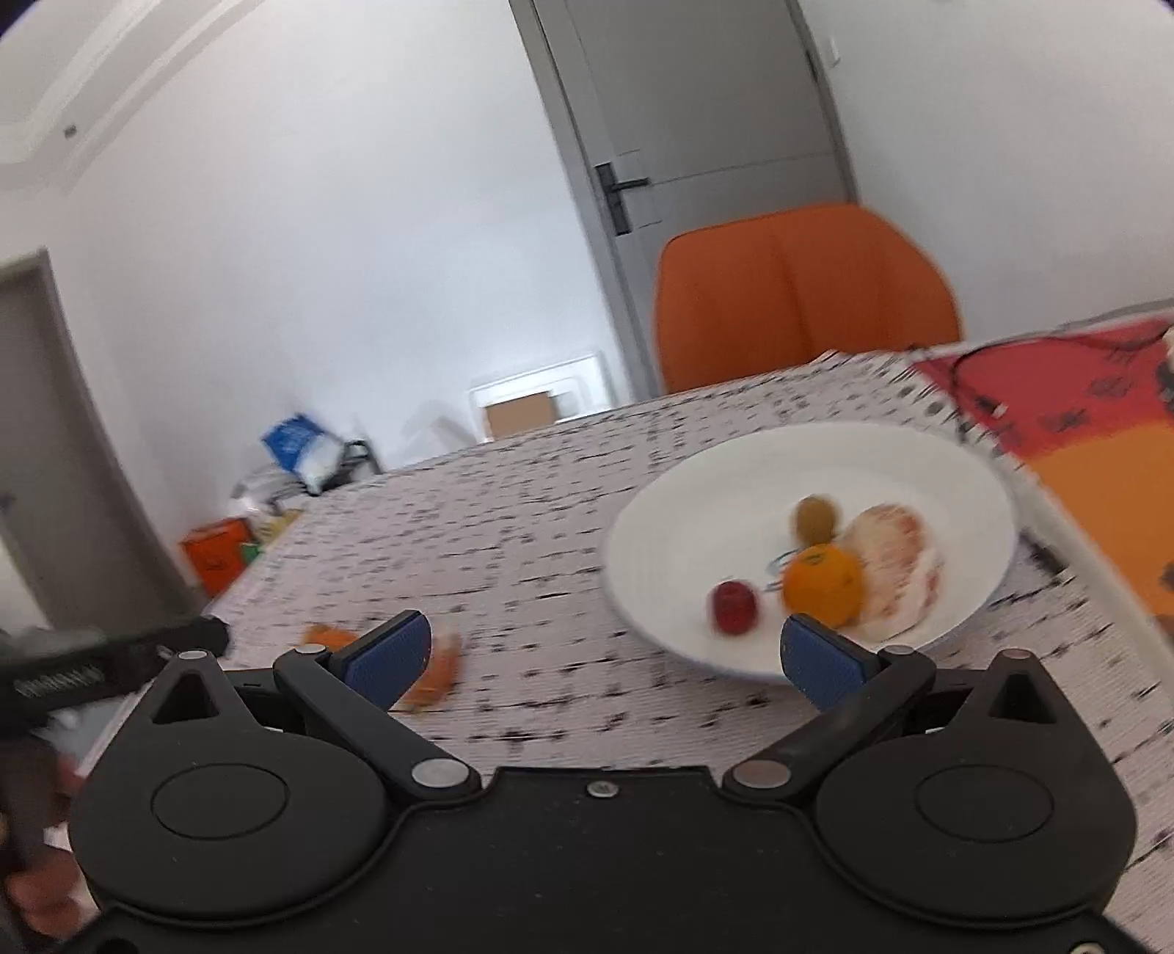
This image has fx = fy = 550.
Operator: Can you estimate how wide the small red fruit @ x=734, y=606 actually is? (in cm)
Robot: 2.3 cm
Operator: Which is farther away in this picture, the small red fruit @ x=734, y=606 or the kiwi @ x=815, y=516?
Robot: the kiwi
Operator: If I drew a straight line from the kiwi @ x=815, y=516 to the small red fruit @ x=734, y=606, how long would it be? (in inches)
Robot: 2.9 in
